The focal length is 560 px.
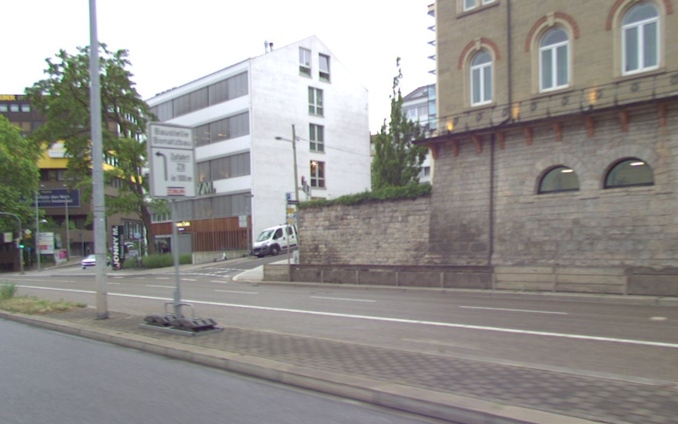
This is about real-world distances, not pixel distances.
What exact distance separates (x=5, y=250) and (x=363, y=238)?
72364mm

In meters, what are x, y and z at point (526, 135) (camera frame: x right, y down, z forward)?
(7.31, -2.88, 21.34)

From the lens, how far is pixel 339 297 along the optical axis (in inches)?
667

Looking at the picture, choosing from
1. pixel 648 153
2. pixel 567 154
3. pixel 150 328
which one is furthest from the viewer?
pixel 567 154

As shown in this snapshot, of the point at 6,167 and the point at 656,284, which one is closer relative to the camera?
the point at 656,284

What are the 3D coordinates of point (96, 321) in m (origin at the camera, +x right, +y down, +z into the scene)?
(-4.64, 2.06, 11.11)

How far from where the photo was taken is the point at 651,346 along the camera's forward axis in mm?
7348

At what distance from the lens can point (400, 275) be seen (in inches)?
820

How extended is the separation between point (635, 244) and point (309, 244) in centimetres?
1732

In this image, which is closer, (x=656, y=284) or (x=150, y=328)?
(x=150, y=328)

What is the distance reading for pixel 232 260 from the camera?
133 feet

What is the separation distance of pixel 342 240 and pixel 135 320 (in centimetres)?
1846

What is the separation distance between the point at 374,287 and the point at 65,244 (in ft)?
225

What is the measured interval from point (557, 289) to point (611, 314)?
521 centimetres

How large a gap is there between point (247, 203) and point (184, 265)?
270 inches

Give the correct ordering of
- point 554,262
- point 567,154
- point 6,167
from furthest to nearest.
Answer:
point 6,167, point 567,154, point 554,262

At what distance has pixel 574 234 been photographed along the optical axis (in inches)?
769

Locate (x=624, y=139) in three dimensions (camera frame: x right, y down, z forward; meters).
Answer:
(9.90, -2.44, 18.59)

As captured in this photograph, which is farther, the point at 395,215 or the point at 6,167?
the point at 6,167

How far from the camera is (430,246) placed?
24375 millimetres

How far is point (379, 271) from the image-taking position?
70.9 feet

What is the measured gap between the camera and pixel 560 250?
19881mm

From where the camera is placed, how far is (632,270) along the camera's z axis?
1469 centimetres
